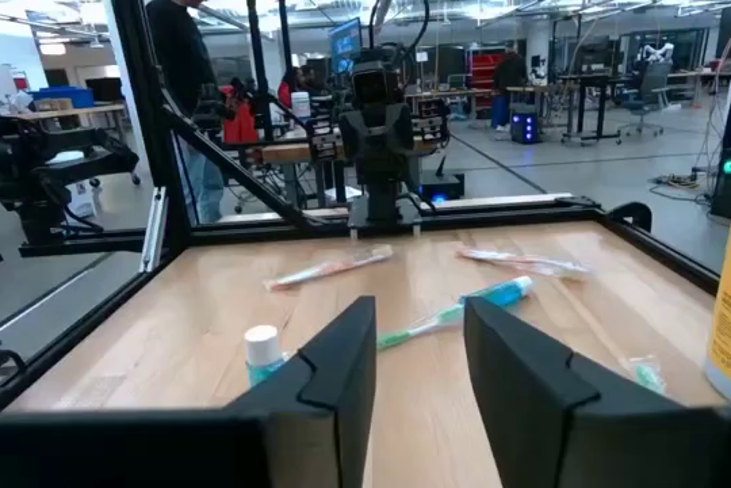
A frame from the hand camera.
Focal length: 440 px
How far is the white cap @ column 260, row 336 from the end of the gripper fingers? A rough figure will do.
Answer: 0.22m
